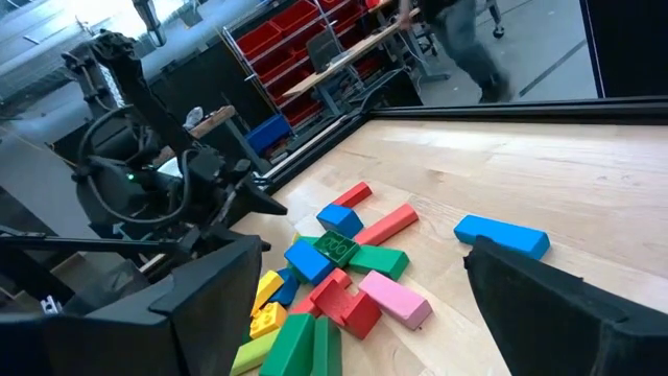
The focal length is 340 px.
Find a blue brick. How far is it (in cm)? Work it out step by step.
Pixel: (305, 257)
Endpoints: (299, 270), (317, 251)
Size in the image = sqrt((317 - 299)^2 + (270 - 251)^2) = 26 px
Real size: about 2.9 cm
Depth = focal length * real size / size in the image = 340 * 2.9 / 26 = 37.9 cm
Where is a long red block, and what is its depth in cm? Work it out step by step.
Pixel: (402, 217)
Endpoints: (360, 243), (413, 210)
Size in the image = sqrt((413 - 360)^2 + (243 - 210)^2) = 62 px
Real size: about 7.1 cm
Depth = focal length * real size / size in the image = 340 * 7.1 / 62 = 38.9 cm
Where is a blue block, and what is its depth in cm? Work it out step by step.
Pixel: (527, 240)
Endpoints: (456, 226), (549, 247)
Size in the image = sqrt((549 - 456)^2 + (247 - 226)^2) = 95 px
Real size: about 7.7 cm
Depth = focal length * real size / size in the image = 340 * 7.7 / 95 = 27.6 cm
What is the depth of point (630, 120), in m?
0.324
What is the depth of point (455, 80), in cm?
342.6
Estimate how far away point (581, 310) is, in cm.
6.4
